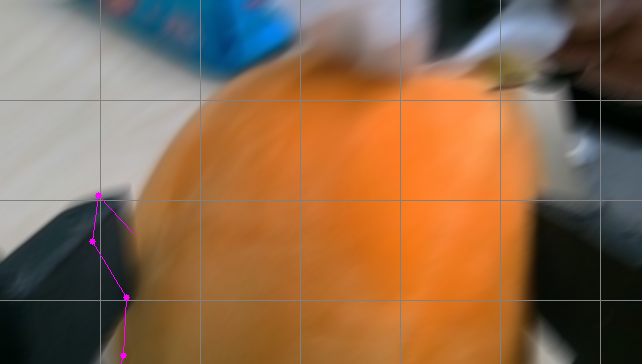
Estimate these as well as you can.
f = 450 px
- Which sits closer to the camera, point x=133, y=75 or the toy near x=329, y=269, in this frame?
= toy near x=329, y=269
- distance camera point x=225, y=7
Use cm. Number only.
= 26
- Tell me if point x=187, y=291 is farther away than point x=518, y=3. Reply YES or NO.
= NO
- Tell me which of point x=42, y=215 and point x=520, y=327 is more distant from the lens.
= point x=42, y=215
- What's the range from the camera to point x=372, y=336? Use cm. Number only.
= 8
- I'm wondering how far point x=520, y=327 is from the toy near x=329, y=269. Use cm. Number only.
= 3
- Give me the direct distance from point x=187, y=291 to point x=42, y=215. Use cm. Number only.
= 15
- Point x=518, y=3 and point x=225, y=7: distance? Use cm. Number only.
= 18
